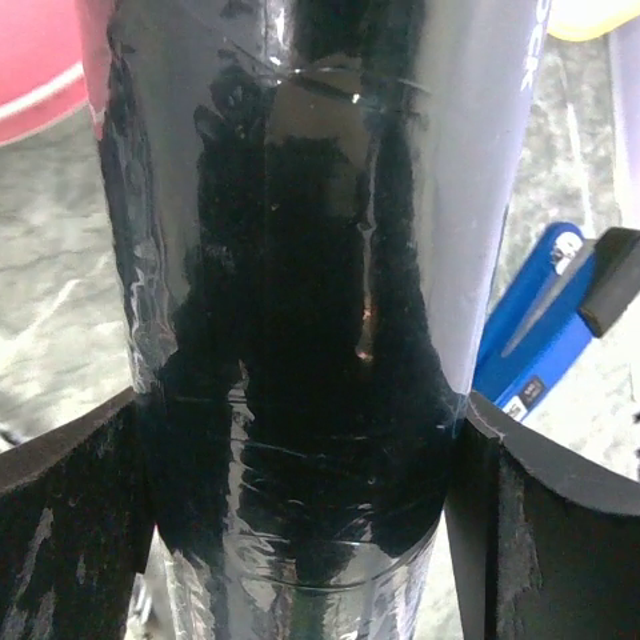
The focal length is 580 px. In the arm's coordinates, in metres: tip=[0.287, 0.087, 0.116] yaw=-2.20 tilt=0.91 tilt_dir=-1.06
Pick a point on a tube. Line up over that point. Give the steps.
Tube: at (310, 120)
Spot straight below the gripper: (192, 344)
Offset right in the picture ≈ -0.034 m, ignoring height (the point only appears right of the landing spot because of the viewpoint)
Offset up in the picture ≈ 0.047 m
Picture right, in the arm's axes = (cos(yaw), sin(yaw)) = (cos(-2.20), sin(-2.20)) = (-0.589, -0.808)
Picture up, in the arm's axes = (-sin(yaw), cos(yaw)) = (0.808, -0.589)
Move = offset right * picture right + offset up * picture up = -0.034 * (-0.589, -0.808) + 0.047 * (0.808, -0.589) = (0.058, 0.000) m
New position = tip + move = (0.287, 0.087) + (0.058, 0.000) = (0.345, 0.087) m
Distance to move = sqrt(0.058^2 + 0.000^2) = 0.058 m
Lined up to begin with (within 0.02 m)? 0.058 >= 0.02, so no
